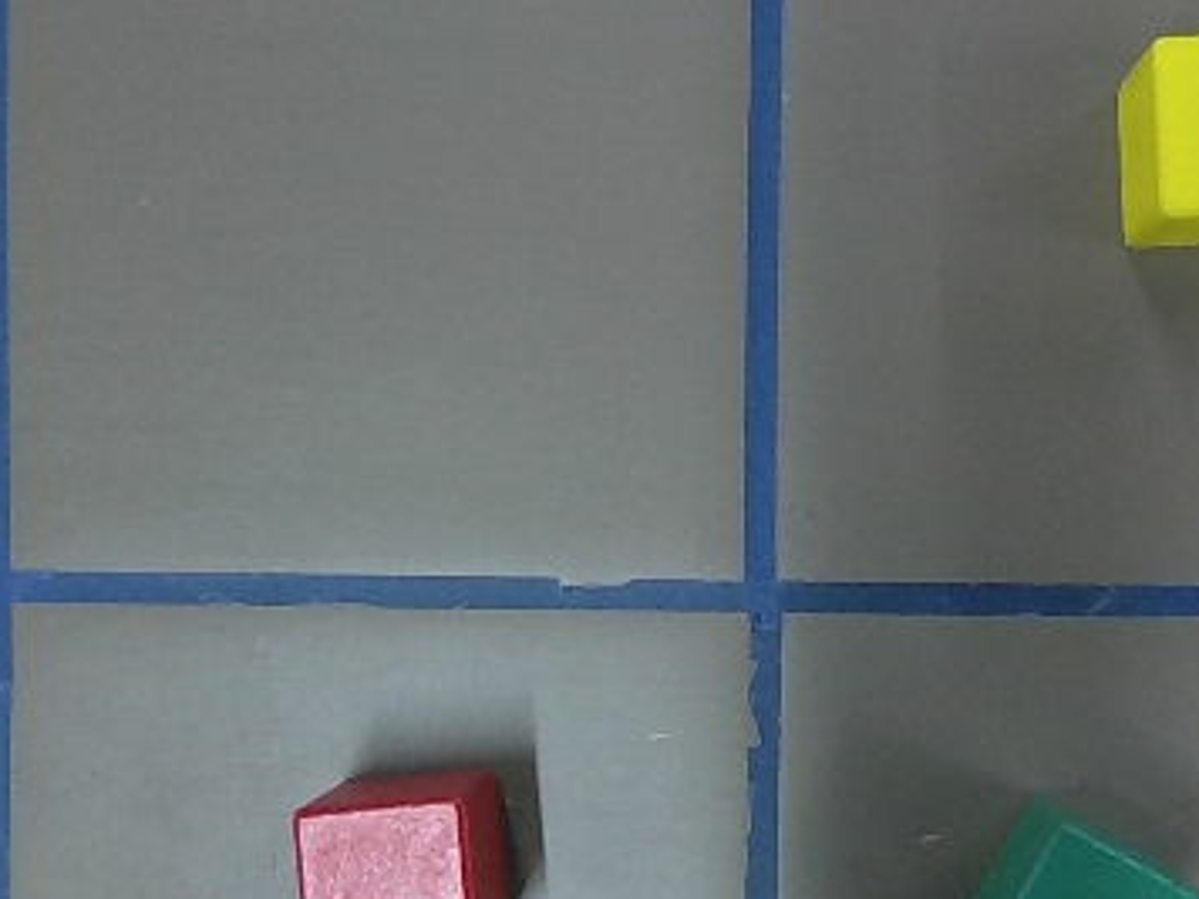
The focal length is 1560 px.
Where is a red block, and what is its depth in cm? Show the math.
Location: (409, 873)
Edges: (301, 883), (510, 865)
Size in the image = √((510 - 301)² + (883 - 865)²) = 210 px
Physical size ≈ 6.3 cm
Depth = focal length × physical size / size in the image = 1560 × 6.3 / 210 = 46.8 cm
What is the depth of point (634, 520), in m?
0.482
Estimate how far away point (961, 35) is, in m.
0.476
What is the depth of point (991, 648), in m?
0.479
